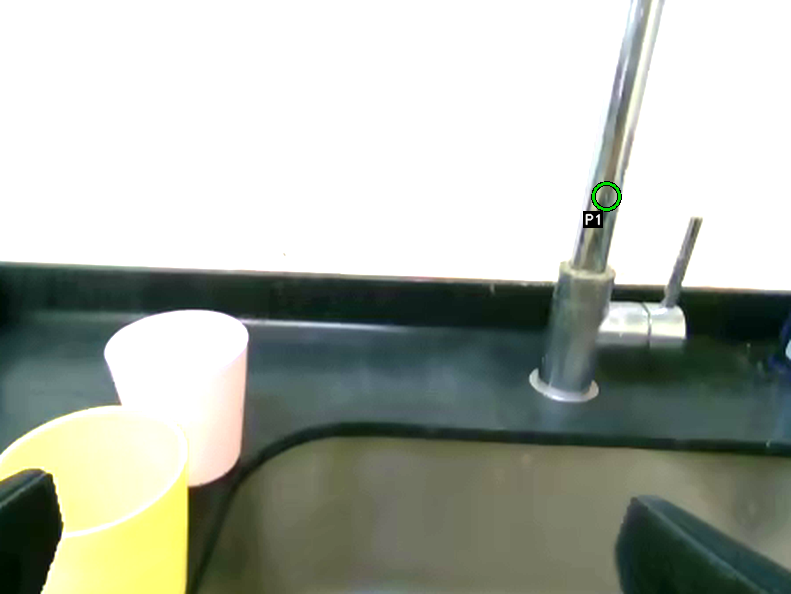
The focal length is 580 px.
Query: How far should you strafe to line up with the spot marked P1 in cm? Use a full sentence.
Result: The lateral offset of the spot marked P1 from the gripper fingertips is 17.2 cm to the right.
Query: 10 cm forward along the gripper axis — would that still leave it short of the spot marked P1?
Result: yes
